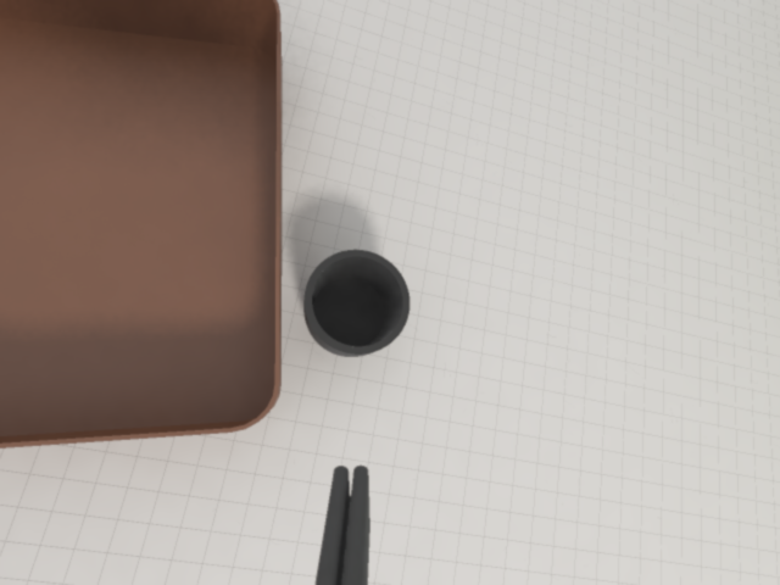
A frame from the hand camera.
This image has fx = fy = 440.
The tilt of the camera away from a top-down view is 18°.
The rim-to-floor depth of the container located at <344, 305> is 37 mm.
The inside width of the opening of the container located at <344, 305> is 46 mm.
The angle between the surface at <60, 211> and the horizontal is 0°.
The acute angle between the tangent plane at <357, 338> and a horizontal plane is 0°.
